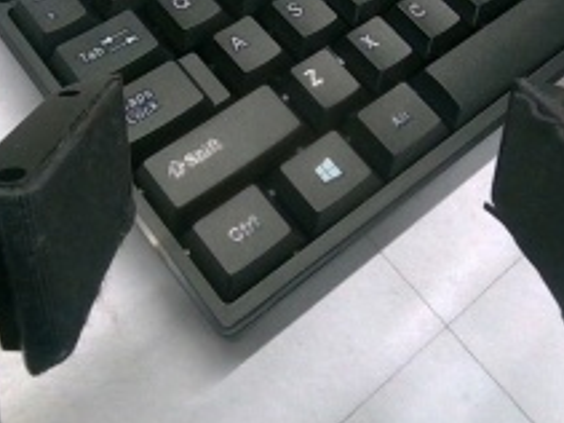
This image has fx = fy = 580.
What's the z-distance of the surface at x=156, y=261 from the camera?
The camera's distance to the surface at x=156, y=261 comes out to 138 mm.
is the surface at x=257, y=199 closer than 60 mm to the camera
no
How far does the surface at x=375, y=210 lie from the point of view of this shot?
In this image, the depth of the surface at x=375, y=210 is roughly 133 mm.
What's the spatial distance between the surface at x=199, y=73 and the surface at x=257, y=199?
Taking depth into account, the surface at x=199, y=73 and the surface at x=257, y=199 are 35 mm apart.
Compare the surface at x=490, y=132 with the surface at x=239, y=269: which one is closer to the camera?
Between the surface at x=490, y=132 and the surface at x=239, y=269, the one closer to the camera is the surface at x=239, y=269.
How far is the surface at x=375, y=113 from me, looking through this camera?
Looking through the camera, the surface at x=375, y=113 is about 140 mm away.
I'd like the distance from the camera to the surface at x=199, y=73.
The surface at x=199, y=73 sits 138 mm from the camera.
